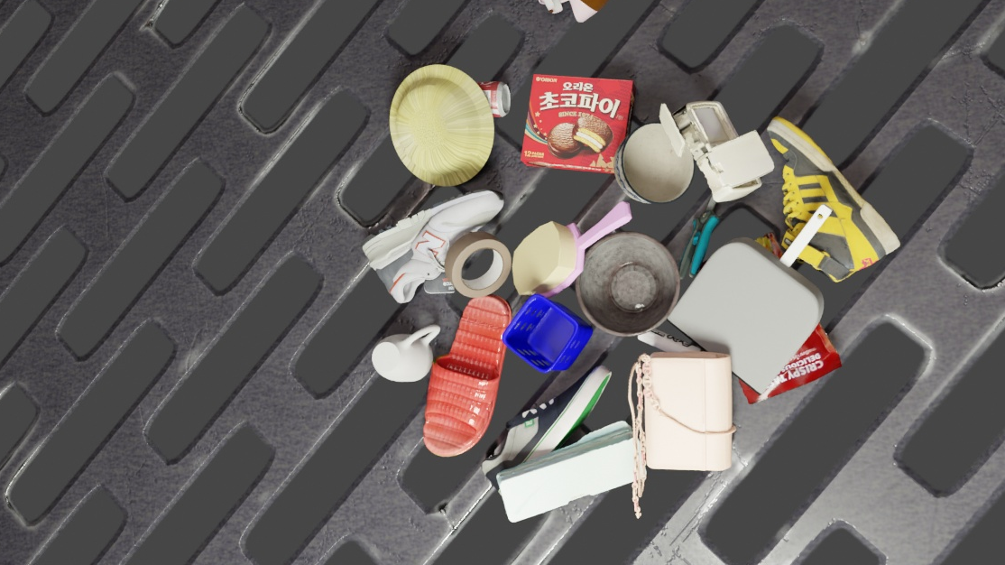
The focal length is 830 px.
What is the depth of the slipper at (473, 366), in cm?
121.1
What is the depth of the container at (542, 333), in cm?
116.2
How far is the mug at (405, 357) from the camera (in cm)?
121.9
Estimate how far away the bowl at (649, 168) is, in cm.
117.9
